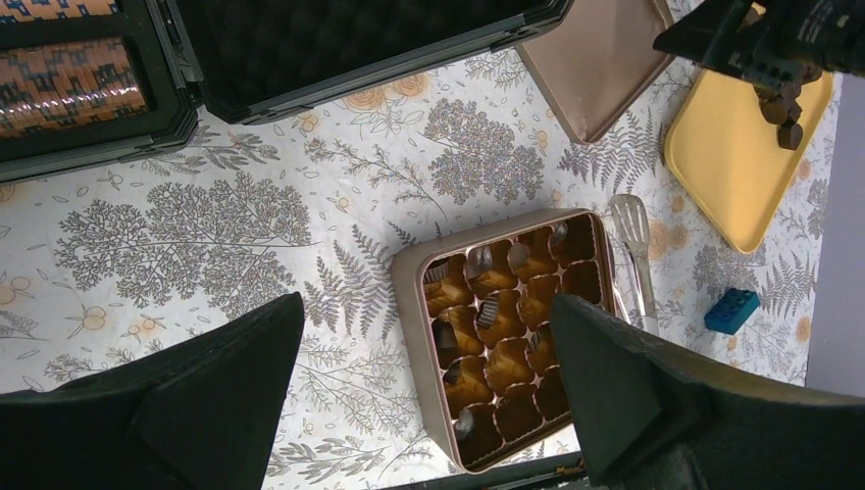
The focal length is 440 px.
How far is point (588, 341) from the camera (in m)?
0.115
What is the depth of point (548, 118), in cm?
42.1
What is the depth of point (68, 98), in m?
0.215
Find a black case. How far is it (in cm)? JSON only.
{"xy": [190, 38], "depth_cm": 24.4}
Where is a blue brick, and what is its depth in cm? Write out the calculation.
Location: (728, 315)
Edges: (714, 330), (751, 291)
Size in pixels = √((751 − 714)² + (330 − 291)²) = 54 px
True size ≈ 6.9 cm
Distance = focal length × true size ÷ size in pixels = 440 × 6.9 ÷ 54 = 56.2 cm
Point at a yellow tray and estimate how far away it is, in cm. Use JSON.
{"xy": [730, 165], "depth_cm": 54.2}
